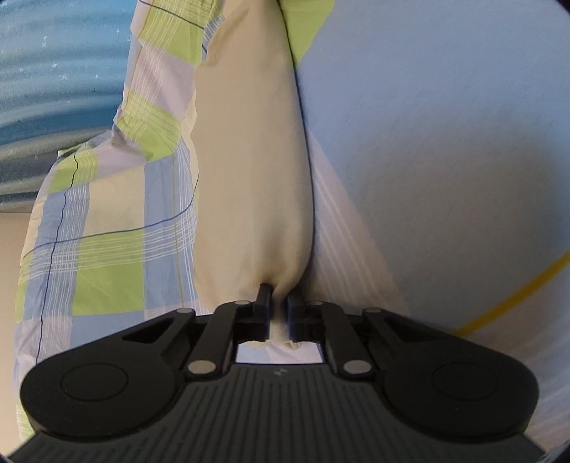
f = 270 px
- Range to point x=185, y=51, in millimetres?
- approx. 411 mm
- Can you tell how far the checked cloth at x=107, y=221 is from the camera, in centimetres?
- approx. 47.7 cm
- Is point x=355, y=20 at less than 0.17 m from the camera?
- yes
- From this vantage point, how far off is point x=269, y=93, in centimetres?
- approx. 14.7 cm
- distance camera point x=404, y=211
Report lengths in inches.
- approx. 3.8 in
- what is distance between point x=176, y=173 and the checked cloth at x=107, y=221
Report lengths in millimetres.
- approx. 188 mm
